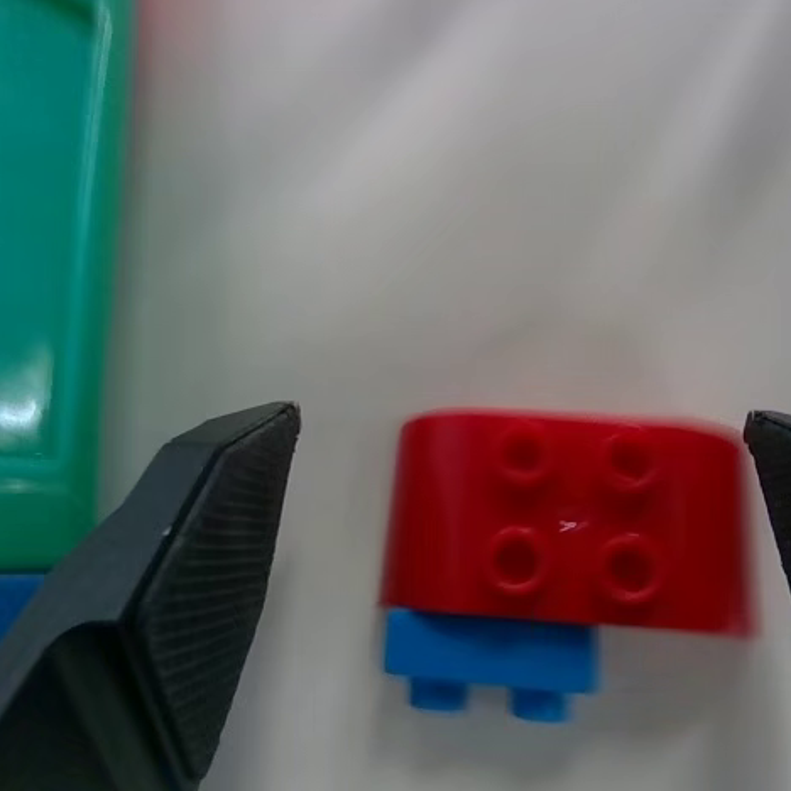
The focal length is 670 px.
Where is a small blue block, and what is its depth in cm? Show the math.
Position in the image: (487, 670)
Endpoints: (385, 656), (597, 677)
Span in pixels = √((597 - 385)² + (677 - 656)²) = 213 px
True span ≈ 3.2 cm
Distance = focal length × true span / span in pixels = 670 × 3.2 / 213 = 10.1 cm
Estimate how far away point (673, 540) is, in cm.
9.7
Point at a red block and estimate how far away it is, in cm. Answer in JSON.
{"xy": [567, 521], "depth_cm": 9.8}
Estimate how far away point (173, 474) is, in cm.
7.0
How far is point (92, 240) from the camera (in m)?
0.11
